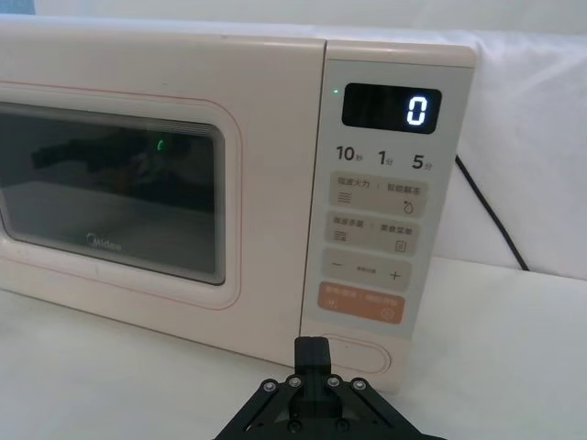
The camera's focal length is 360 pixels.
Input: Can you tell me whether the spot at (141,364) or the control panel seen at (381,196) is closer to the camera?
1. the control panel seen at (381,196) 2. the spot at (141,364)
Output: 1
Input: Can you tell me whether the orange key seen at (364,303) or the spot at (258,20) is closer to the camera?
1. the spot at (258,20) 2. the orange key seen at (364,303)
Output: 2
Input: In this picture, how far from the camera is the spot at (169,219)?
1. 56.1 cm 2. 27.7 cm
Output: 2
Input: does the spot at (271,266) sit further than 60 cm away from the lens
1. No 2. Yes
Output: 1
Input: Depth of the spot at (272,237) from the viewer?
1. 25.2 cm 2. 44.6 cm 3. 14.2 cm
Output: 1
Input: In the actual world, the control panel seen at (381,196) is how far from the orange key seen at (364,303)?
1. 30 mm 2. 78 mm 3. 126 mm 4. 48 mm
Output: 2
